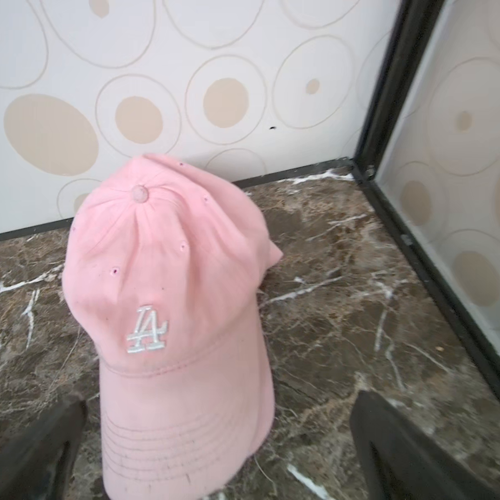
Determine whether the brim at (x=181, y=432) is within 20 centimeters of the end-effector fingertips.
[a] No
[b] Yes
[b]
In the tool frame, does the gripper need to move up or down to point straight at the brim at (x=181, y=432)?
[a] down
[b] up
[a]
